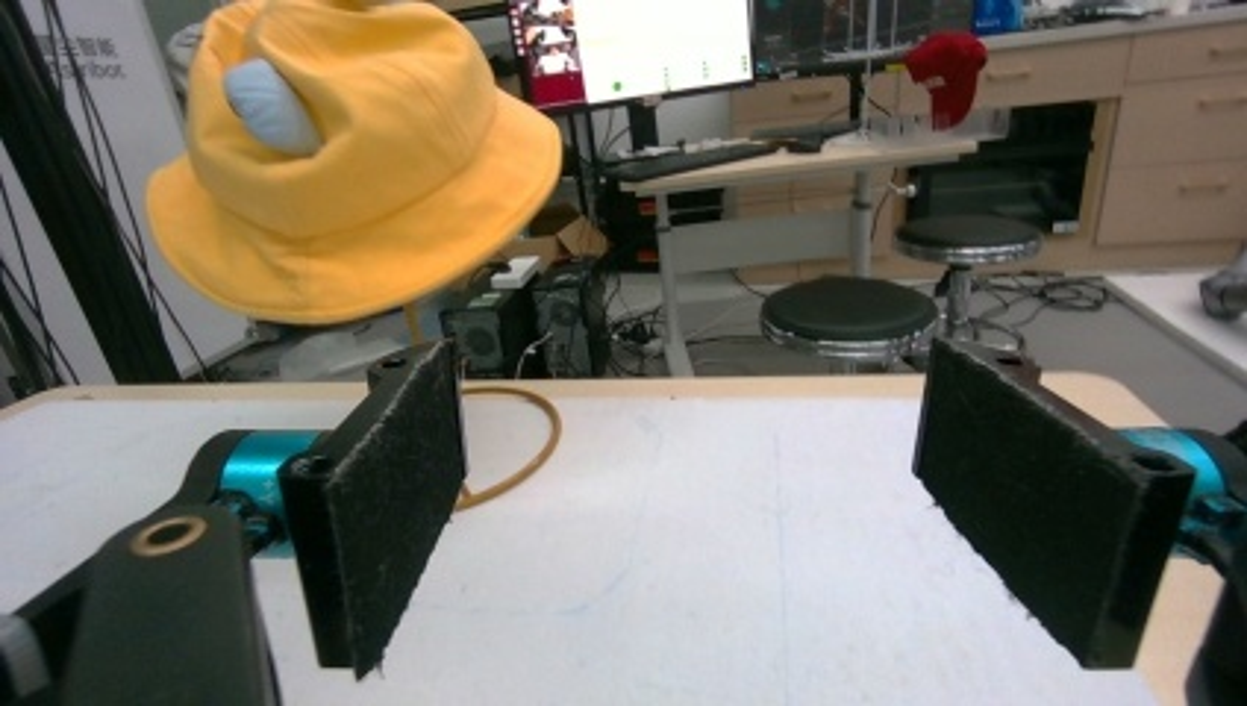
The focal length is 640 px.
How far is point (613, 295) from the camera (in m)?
2.634
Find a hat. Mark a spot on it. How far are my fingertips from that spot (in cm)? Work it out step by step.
Where the fingertips would meet: pixel (674, 389), depth ≈ 11.2 cm
Hat: pixel (354, 163), depth ≈ 27.1 cm
Forward = object depth − fingertip depth = 27.1 − 11.2 = 15.9 cm
Right of the fingertips ≈ -12.3 cm
Down from the fingertips ≈ -8.7 cm
Distance = √(forward² + right² + down²) = √(15.9² + (-12.3)² + (-8.7)²) = 21.9 cm
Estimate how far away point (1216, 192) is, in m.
2.178
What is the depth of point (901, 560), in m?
0.288
